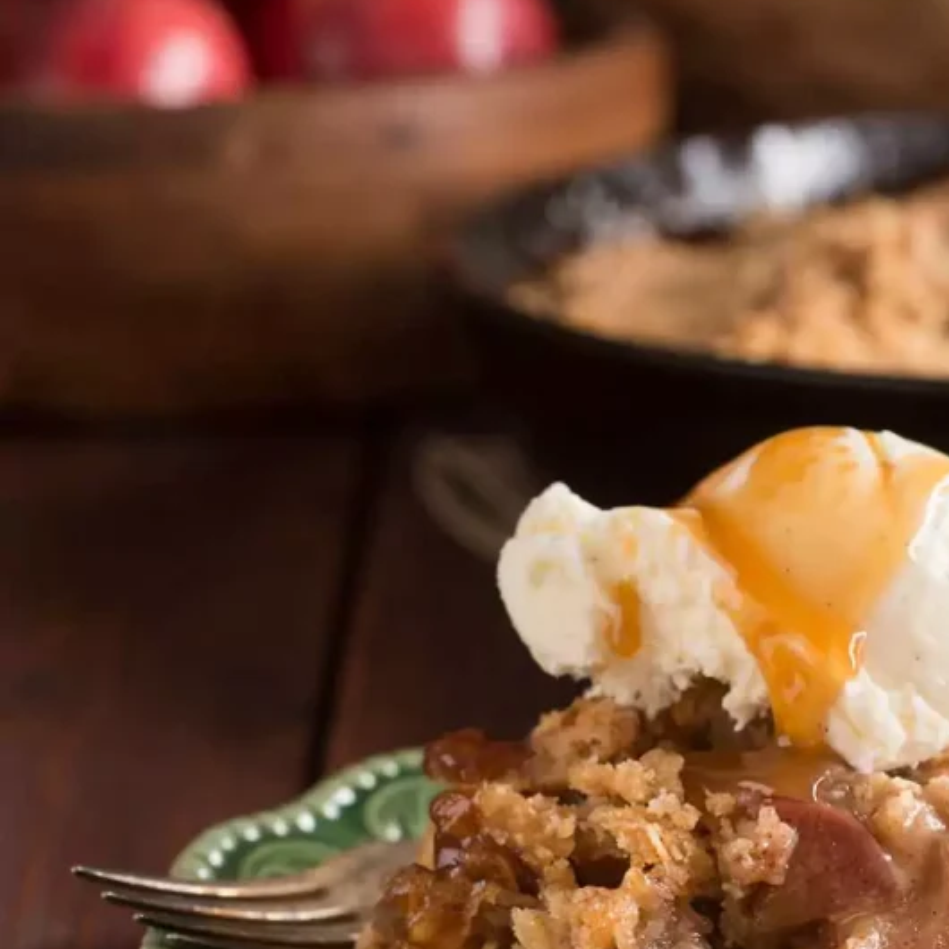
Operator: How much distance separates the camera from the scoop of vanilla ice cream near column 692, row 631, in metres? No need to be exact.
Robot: 0.49 metres
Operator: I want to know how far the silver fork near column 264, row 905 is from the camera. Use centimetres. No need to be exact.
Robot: 52 centimetres
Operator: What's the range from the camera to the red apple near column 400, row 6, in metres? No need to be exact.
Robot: 0.90 metres
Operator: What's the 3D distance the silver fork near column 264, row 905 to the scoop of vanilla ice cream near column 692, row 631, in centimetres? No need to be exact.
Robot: 7 centimetres
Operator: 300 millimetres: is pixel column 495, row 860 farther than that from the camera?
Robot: yes
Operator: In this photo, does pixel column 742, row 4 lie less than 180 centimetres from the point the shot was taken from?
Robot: yes
